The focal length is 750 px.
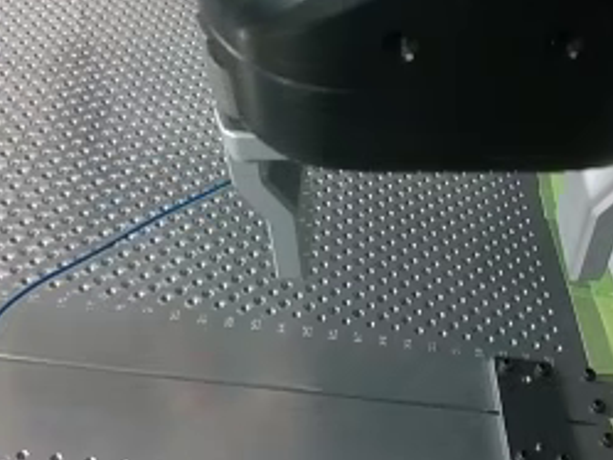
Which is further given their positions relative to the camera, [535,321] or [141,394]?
[535,321]

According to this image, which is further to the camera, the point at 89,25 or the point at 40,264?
the point at 89,25

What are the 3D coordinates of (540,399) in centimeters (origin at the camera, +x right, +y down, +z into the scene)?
(18.0, 13.1, 56.2)

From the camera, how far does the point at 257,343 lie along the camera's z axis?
569 millimetres

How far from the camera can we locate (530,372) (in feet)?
1.905

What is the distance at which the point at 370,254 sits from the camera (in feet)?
2.164

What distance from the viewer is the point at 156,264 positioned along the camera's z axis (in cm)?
61.4

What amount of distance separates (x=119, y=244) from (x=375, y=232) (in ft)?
0.727

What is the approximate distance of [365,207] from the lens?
706mm

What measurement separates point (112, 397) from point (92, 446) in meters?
0.038

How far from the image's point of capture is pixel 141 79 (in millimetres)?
796

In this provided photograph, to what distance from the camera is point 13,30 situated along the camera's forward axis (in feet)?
2.701

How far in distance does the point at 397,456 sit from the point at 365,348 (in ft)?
0.313

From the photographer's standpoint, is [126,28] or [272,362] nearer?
[272,362]

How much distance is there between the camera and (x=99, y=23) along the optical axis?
863 millimetres

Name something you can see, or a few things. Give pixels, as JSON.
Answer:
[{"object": "blue cable", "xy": [107, 247]}]

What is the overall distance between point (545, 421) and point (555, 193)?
0.986ft

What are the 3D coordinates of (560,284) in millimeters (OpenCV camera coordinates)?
(233, 50, 669)
